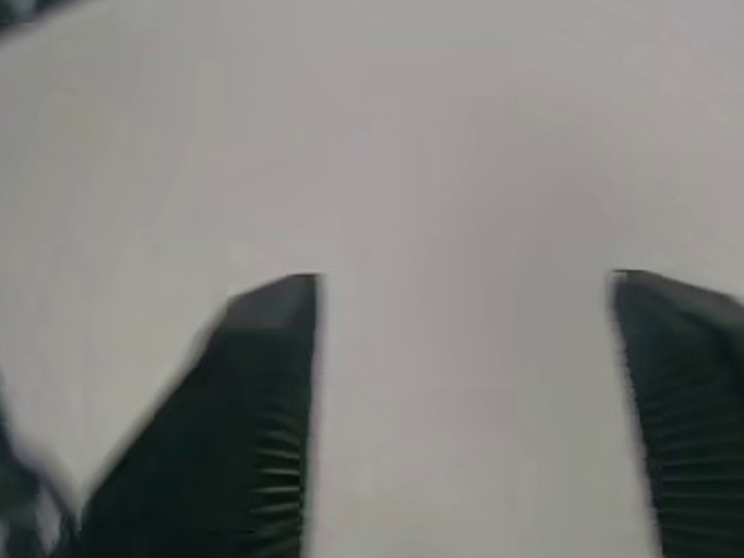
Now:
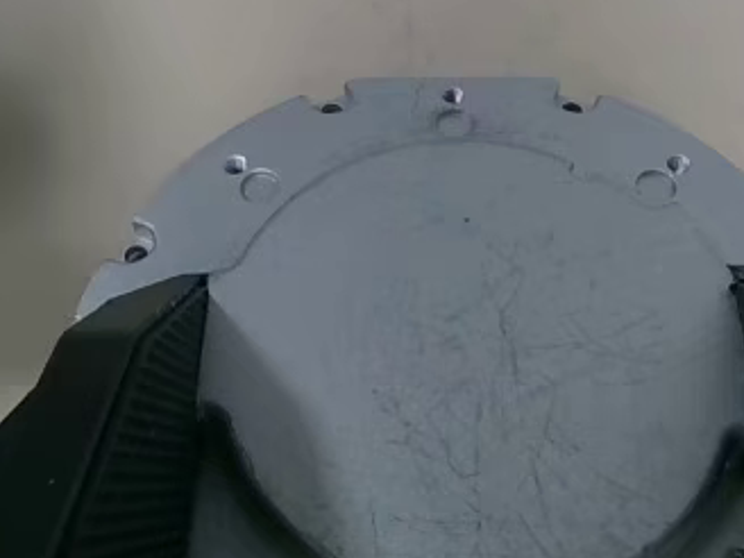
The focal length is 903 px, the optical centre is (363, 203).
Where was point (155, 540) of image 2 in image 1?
on the gripper
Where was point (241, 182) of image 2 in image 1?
out of view
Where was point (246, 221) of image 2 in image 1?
out of view
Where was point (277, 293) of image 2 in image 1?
out of view
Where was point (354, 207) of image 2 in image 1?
out of view
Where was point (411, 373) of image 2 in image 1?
out of view
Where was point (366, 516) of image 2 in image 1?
out of view
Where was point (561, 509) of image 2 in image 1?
out of view
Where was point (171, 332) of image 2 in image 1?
on the gripper
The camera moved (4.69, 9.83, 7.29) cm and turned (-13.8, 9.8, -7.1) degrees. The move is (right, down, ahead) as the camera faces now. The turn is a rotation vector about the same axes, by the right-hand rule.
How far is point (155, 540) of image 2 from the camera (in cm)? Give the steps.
In image 1: it moves with the camera, so can't triangulate
Depth ≈ 7.6 cm
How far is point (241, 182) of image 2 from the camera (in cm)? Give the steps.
In image 1: out of view, so can't triangulate
Depth ≈ 10.8 cm
